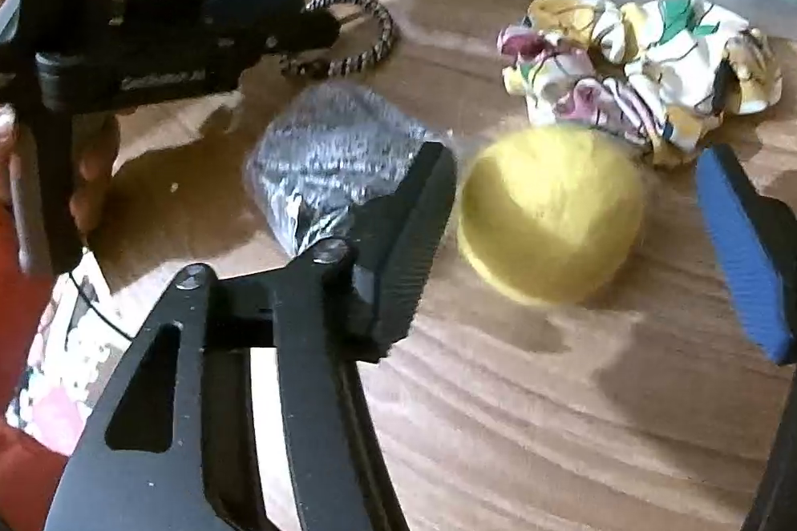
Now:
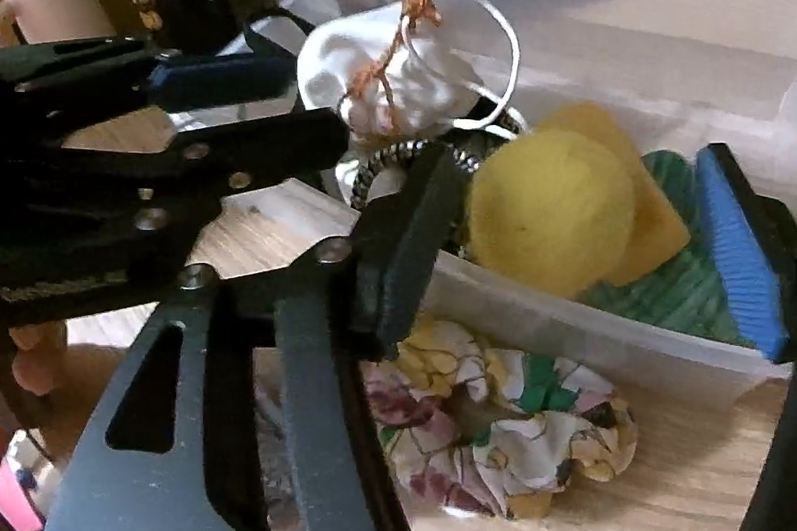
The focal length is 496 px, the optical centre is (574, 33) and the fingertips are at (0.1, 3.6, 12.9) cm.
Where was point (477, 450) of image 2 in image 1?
[628, 66]
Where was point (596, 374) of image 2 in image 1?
[732, 13]
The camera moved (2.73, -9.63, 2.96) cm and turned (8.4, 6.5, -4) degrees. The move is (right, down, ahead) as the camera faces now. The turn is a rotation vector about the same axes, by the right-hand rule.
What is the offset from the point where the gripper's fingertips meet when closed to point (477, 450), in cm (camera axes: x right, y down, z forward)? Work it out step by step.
Match in image 1: (628, 66)
Lens distortion: too large to triangulate
Depth ≈ 11.1 cm
Right of the camera ≈ -3.0 cm
Down from the camera ≈ 13.0 cm
Offset = (right, down, depth) - fingertips = (-3.0, 13.0, 11.1) - (0.1, 3.6, 12.9) = (-3.1, 9.4, -1.8) cm
If I closed now, would that point be between the fingertips? no
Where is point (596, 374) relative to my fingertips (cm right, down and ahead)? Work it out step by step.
Match in image 1: (732, 13)
Lens distortion: too large to triangulate
Depth ≈ 14.0 cm
Right of the camera ≈ 0.7 cm
Down from the camera ≈ 11.7 cm
Offset = (right, down, depth) - fingertips = (0.7, 11.7, 14.0) - (0.1, 3.6, 12.9) = (0.6, 8.1, 1.1) cm
If I closed now, would that point be between the fingertips? no
